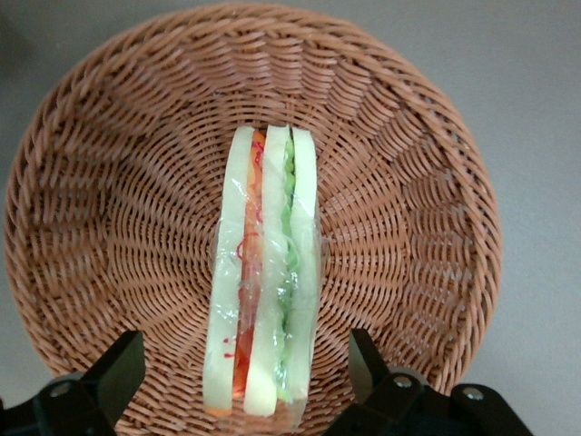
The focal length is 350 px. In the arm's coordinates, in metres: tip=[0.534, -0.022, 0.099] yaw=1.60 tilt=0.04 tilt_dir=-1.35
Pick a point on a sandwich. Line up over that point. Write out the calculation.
Sandwich: at (264, 282)
Spot straight below the gripper: (266, 335)
Gap right in the picture ≈ -0.001 m
Gap up in the picture ≈ 0.026 m
Picture right, in the arm's axes = (cos(yaw), sin(yaw)) = (cos(1.60), sin(1.60)) = (-0.029, 1.000)
Picture up, in the arm's axes = (-sin(yaw), cos(yaw)) = (-1.000, -0.029)
Move = gap right × picture right + gap up × picture up = -0.001 × (-0.029, 1.000) + 0.026 × (-1.000, -0.029) = (-0.026, -0.002) m
New position = tip + move = (0.534, -0.022) + (-0.026, -0.002) = (0.508, -0.024) m
Distance to move = √((-0.026)² + (-0.002)²) = 0.026 m
Lined up already (within 0.02 m)? 0.026 ≥ 0.02, so no
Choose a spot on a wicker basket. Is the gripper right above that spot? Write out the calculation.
Wicker basket: at (414, 236)
Spot straight below the gripper: (266, 335)
Gap right in the picture ≈ 0.090 m
Gap up in the picture ≈ 0.028 m
Picture right, in the arm's axes = (cos(yaw), sin(yaw)) = (cos(1.60), sin(1.60)) = (-0.029, 1.000)
Picture up, in the arm's axes = (-sin(yaw), cos(yaw)) = (-1.000, -0.029)
Move = gap right × picture right + gap up × picture up = 0.090 × (-0.029, 1.000) + 0.028 × (-1.000, -0.029) = (-0.031, 0.089) m
New position = tip + move = (0.534, -0.022) + (-0.031, 0.089) = (0.503, 0.067) m
Distance to move = √((-0.031)² + 0.089²) = 0.094 m
Lined up (within 0.02 m)? 0.094 ≥ 0.02, so no
